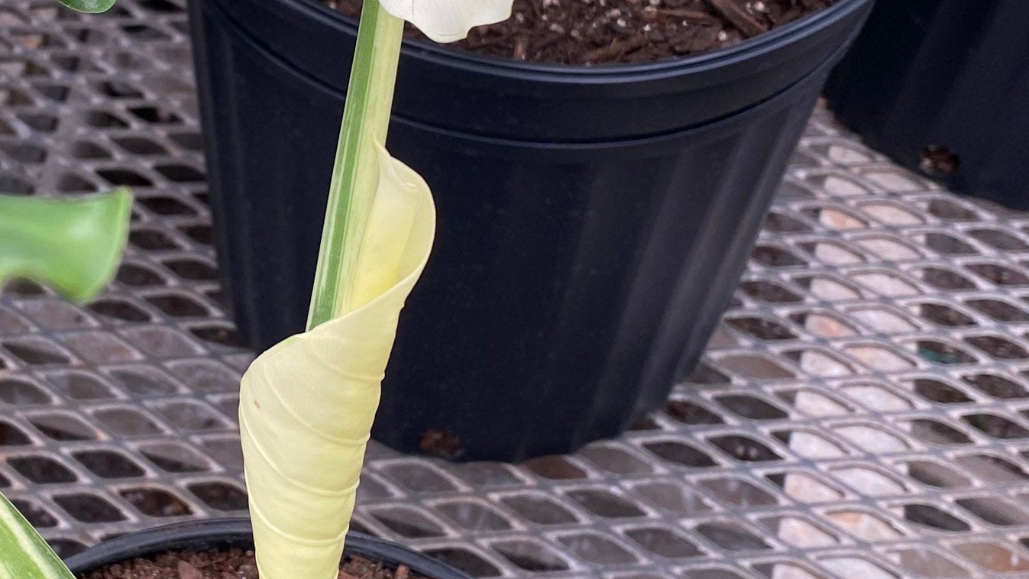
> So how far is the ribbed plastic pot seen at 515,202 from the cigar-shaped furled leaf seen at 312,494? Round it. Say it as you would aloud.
Twenty-seven centimetres.
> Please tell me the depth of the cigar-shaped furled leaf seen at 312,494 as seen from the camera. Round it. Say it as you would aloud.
Fifty centimetres.
